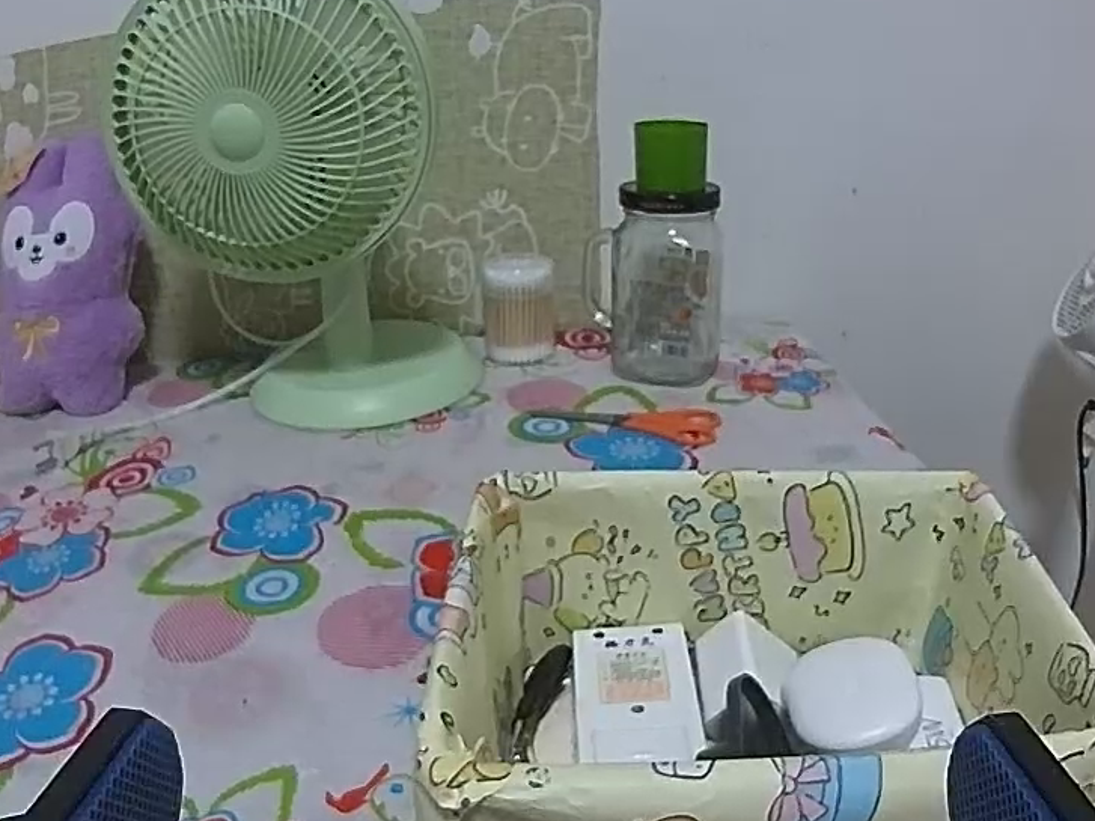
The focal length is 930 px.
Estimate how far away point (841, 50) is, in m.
0.708
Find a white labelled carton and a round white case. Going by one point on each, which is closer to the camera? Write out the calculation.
White labelled carton: pixel (634, 686), depth ≈ 32.6 cm
Round white case: pixel (857, 698), depth ≈ 29.0 cm
Depths: 29.0 < 32.6
Closer to the camera: round white case
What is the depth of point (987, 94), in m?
0.733
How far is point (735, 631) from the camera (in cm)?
33.8
